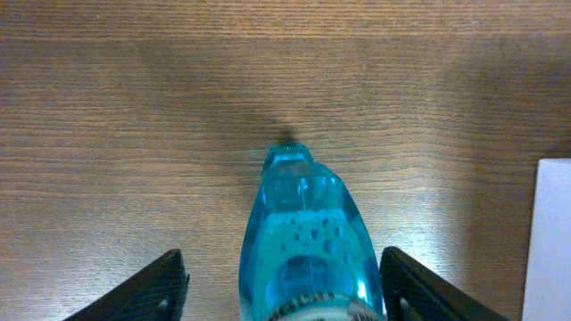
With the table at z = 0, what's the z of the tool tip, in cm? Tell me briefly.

I'd estimate 11.2 cm.

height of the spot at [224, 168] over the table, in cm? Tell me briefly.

Its height is 0.0 cm.

